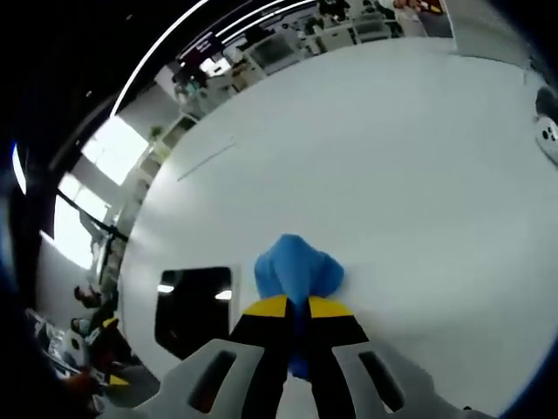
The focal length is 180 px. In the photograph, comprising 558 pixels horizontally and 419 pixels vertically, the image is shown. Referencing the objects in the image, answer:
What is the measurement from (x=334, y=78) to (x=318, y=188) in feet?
1.255

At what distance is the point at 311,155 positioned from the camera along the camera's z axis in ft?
0.871

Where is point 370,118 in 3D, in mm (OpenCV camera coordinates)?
(129, -154, 249)

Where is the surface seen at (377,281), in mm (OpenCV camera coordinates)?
(76, 60, 143)

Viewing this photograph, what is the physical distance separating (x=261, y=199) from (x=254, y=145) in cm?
16.7

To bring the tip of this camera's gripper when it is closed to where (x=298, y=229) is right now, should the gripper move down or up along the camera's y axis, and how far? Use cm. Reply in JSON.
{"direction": "up", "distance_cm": 3.8}

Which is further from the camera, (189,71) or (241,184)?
(189,71)

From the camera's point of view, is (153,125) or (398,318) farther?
(153,125)

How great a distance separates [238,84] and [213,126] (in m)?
2.315

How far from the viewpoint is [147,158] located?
3465 mm

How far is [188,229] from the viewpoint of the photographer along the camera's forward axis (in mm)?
339

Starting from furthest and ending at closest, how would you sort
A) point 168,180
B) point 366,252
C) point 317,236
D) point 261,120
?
1. point 168,180
2. point 261,120
3. point 317,236
4. point 366,252

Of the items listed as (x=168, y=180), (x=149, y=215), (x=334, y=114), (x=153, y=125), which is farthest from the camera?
(x=153, y=125)

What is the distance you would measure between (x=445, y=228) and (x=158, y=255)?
0.543 meters

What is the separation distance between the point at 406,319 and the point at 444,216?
0.104 metres

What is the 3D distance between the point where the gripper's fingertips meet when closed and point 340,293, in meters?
0.047

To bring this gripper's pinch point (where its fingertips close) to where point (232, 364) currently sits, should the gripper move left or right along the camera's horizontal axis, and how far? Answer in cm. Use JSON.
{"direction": "left", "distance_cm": 3.4}

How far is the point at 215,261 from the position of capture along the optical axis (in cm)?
25.2

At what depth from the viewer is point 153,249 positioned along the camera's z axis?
0.401m

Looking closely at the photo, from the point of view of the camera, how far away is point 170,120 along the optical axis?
173.88 inches

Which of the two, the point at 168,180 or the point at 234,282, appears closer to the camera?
the point at 234,282

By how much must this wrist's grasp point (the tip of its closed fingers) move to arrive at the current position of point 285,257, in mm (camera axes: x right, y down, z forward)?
(-15, -28, -15)

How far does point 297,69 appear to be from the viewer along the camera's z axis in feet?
1.987

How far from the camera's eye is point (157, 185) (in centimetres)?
71.8

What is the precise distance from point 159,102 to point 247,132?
6482 millimetres

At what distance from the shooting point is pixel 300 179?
0.251 m

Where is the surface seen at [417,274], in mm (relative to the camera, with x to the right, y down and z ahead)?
(110, 53, 127)
